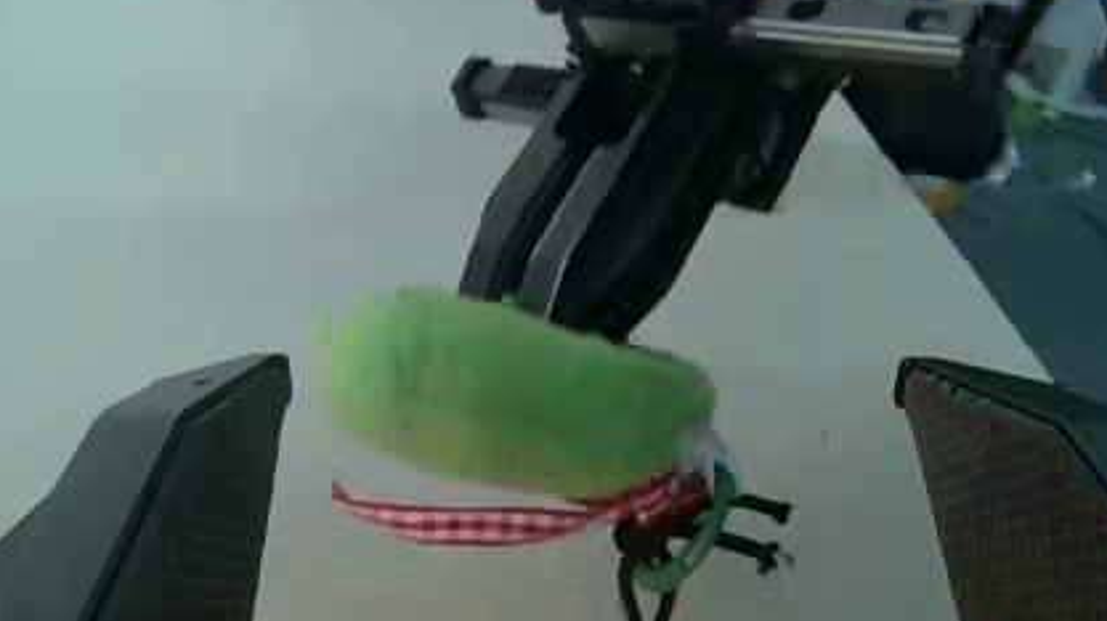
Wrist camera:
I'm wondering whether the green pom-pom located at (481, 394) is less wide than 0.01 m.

No.

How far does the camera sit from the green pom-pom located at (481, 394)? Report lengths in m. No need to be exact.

0.14 m.

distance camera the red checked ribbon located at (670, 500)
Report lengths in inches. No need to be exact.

6 in.

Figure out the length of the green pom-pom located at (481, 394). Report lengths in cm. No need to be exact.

5 cm.

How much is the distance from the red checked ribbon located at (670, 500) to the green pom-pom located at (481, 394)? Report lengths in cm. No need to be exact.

4 cm.

